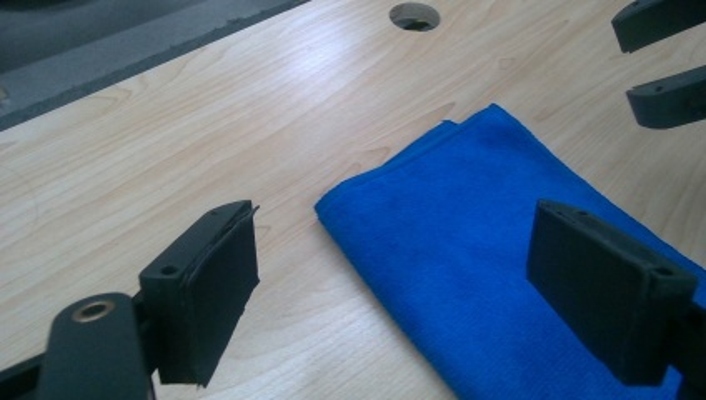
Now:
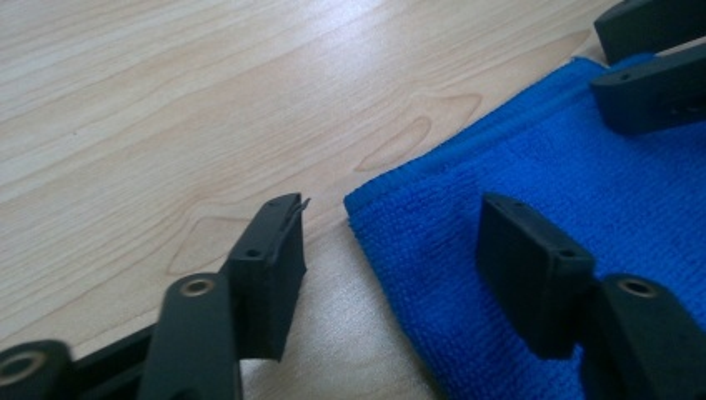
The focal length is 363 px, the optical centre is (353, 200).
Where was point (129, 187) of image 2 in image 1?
[196, 215]
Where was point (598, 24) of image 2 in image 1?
moved
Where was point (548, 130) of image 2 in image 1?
[425, 165]
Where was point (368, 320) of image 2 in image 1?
[330, 270]
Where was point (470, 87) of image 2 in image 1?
[383, 143]
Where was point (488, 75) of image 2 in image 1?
[394, 135]
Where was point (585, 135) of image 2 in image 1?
[445, 166]
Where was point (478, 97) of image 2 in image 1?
[387, 149]
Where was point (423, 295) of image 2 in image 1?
[357, 254]
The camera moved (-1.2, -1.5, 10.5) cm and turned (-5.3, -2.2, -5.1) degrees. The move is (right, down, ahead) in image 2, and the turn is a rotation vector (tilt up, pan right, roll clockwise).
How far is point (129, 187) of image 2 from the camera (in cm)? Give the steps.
Same point in image 1: (196, 215)
Lens distortion: small
Without the rotation = (196, 215) rotated by (5.3, 2.2, 5.1) degrees = (213, 168)
Disparity in x = 213 − 129 = 84 px
Pixels from centre = 213 − 353 = -140 px
Depth = (focal length × move right − pixels from centre × move ahead) / disparity = (363 × (-1.2) − (-140) × 10.5) / 84 = (-435.6 − (-1470)) / 84 = 1034.4 / 84 = 12.3 cm
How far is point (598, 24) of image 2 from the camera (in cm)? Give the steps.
Same point in image 1: it moved, so can't triangulate
Depth by eye ≈ 14.8 cm
